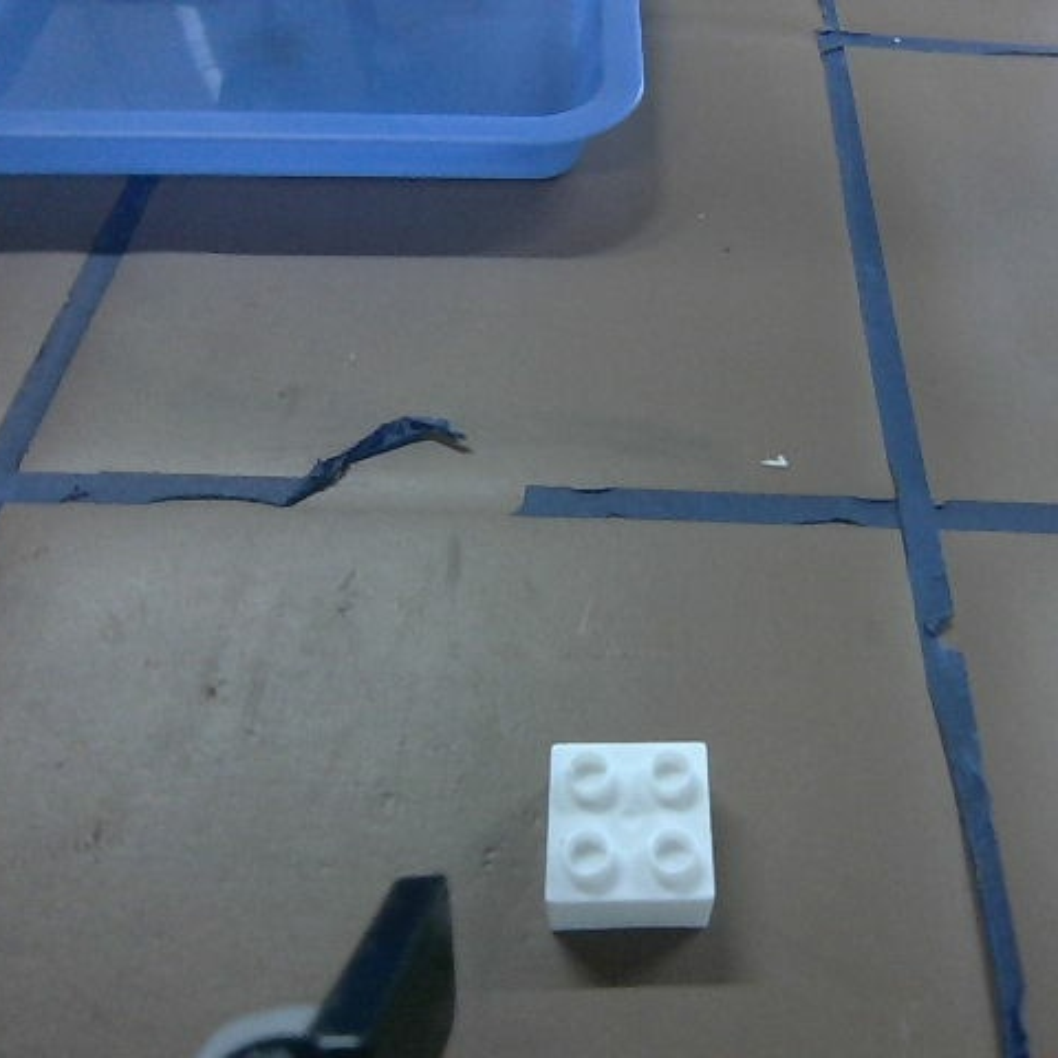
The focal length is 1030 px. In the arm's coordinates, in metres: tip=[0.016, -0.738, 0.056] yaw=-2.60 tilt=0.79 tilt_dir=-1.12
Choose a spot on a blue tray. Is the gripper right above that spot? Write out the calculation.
Blue tray: pixel (87, 87)
Spot straight below the gripper: (722, 988)
Gap right in the image ≈ -0.219 m
Gap up in the image ≈ 0.299 m
Image right, in the arm's axes = (cos(yaw), sin(yaw)) = (cos(-2.60), sin(-2.60)) = (-0.857, -0.516)
Image up, in the arm's axes = (-sin(yaw), cos(yaw)) = (0.516, -0.857)
Move = gap right * image right + gap up * image up = -0.219 * (-0.857, -0.516) + 0.299 * (0.516, -0.857) = (0.342, -0.143) m
Goal = tip + move = (0.016, -0.738) + (0.342, -0.143) = (0.358, -0.881) m
Distance to move = sqrt(0.342^2 + (-0.143)^2) = 0.371 m
Lined up (within 0.02 m)? 0.371 >= 0.02, so no
